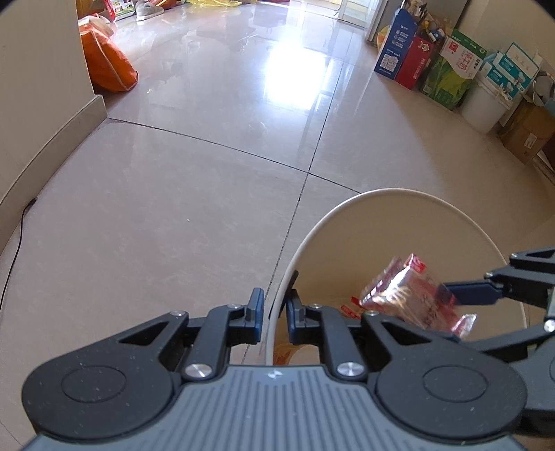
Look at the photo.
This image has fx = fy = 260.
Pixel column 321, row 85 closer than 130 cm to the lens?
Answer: Yes.
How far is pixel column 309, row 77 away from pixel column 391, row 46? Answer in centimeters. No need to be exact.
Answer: About 47 cm.
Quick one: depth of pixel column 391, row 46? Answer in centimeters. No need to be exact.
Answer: About 79 cm.
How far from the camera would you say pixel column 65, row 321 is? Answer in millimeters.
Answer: About 305 mm.
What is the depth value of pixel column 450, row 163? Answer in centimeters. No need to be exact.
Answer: About 65 cm.
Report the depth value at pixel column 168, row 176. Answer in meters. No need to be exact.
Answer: About 0.47 m.
